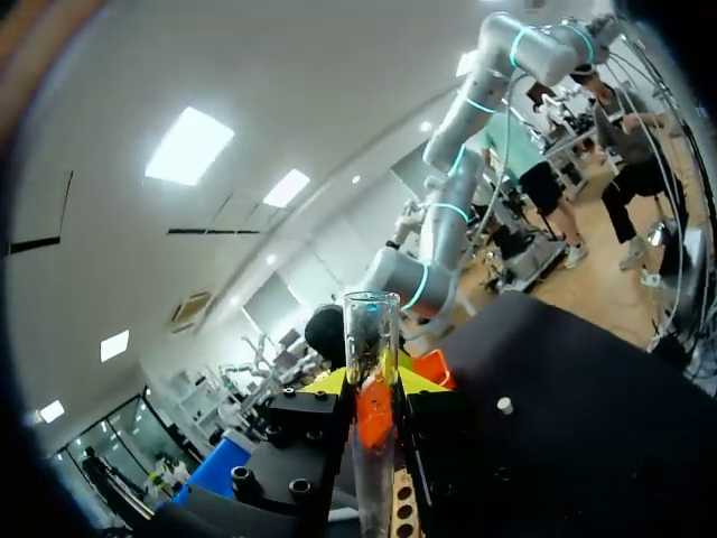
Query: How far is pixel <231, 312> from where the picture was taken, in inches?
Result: 206.4 inches
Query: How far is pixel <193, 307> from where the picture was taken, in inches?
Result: 131.3 inches
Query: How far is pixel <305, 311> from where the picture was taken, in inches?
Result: 220.5 inches
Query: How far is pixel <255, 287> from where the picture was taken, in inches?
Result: 210.1 inches
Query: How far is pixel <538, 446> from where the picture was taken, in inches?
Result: 7.9 inches
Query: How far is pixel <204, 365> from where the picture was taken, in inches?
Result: 153.8 inches
